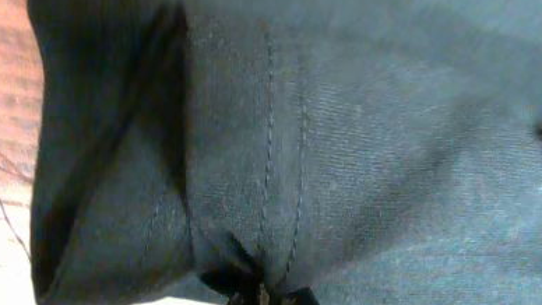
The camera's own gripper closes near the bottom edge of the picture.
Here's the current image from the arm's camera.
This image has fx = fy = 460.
Q: What is the fingertip distance to the black fabric located at column 419, row 137? In centimeters, please. Reply in plain English.
A: Around 4.9 cm to the black fabric located at column 419, row 137.
